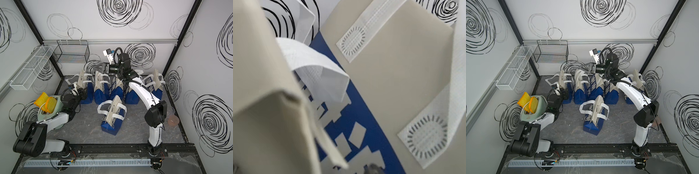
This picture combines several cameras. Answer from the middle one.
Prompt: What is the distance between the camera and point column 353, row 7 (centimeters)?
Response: Depth: 22.1 centimeters.

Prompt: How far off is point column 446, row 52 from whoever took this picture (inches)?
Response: It's about 6.4 inches away.

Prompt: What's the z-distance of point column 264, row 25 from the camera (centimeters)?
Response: The depth is 7.6 centimeters.

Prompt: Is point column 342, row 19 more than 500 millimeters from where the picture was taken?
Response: Nope.

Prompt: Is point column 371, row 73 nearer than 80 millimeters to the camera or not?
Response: Nope.

